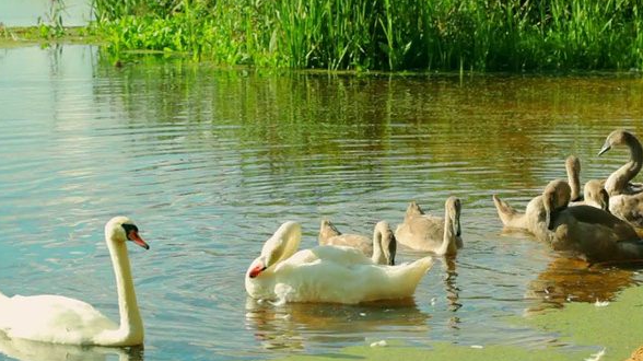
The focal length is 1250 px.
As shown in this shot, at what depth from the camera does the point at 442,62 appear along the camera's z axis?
62.8 feet

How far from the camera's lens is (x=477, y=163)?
39.5 ft

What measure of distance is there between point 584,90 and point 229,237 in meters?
9.25

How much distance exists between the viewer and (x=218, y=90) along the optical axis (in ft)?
56.7

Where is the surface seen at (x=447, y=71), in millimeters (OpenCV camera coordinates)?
(1932, -1664, 19155)

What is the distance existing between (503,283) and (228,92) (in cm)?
942

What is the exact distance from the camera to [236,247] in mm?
8982

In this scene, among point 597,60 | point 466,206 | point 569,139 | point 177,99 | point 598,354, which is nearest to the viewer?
point 598,354

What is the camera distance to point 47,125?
14.3m

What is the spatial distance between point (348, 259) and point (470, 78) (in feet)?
35.7

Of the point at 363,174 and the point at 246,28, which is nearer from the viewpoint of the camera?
the point at 363,174

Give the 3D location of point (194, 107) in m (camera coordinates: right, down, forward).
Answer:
(-1.59, -0.91, 15.65)

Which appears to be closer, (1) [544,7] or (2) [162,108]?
(2) [162,108]

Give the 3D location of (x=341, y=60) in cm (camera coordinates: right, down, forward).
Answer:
(31, -181, 1899)

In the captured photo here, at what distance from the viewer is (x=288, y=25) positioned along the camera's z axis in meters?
18.6

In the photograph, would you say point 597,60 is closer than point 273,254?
No

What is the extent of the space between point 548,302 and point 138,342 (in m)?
2.59

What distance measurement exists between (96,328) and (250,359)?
92 centimetres

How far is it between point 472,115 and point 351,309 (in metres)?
7.68

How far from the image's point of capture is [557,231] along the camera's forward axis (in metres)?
8.98

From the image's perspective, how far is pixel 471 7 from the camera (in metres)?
19.4

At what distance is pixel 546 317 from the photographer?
24.2ft

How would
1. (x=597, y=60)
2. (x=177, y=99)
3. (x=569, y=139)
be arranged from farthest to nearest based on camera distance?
(x=597, y=60)
(x=177, y=99)
(x=569, y=139)
